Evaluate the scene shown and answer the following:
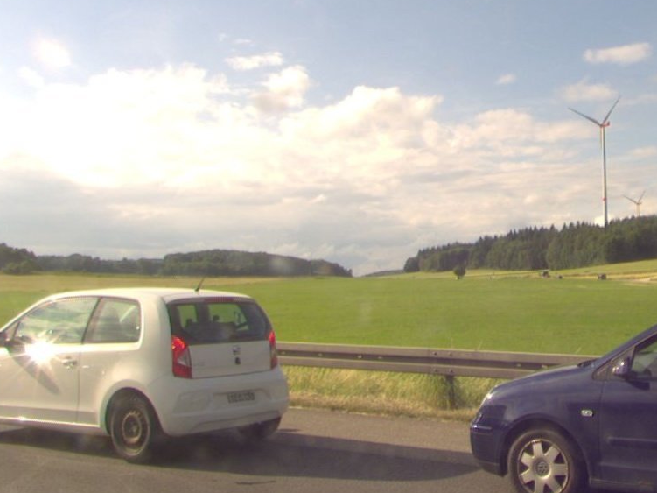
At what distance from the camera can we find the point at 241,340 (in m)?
8.08

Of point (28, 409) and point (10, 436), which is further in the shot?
point (10, 436)

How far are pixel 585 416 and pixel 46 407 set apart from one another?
5.19 meters

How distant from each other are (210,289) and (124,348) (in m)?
1.11

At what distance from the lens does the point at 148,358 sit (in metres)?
7.73

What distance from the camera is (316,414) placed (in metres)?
10.3

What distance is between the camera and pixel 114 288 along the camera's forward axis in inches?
328

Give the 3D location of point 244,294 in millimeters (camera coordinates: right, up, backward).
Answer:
(-786, -457, -8642)

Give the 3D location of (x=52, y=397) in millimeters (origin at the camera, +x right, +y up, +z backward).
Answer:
(-2473, -1343, -8420)

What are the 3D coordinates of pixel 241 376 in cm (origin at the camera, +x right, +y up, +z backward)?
(-76, -113, -801)

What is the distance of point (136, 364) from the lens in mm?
7762

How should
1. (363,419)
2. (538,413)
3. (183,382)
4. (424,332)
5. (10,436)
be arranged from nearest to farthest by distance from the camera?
(538,413) < (183,382) < (10,436) < (363,419) < (424,332)

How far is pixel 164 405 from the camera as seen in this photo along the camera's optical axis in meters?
7.52

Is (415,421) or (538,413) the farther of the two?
(415,421)

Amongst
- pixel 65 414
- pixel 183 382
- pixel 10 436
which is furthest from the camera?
pixel 10 436

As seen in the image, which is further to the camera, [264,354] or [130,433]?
[264,354]

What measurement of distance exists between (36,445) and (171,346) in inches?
79.8

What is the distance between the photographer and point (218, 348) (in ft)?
26.0

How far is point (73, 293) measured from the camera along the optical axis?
8623 mm

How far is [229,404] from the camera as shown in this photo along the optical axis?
25.9 ft

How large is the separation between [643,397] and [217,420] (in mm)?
3971

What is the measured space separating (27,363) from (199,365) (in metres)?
1.91

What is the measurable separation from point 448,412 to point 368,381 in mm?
4966
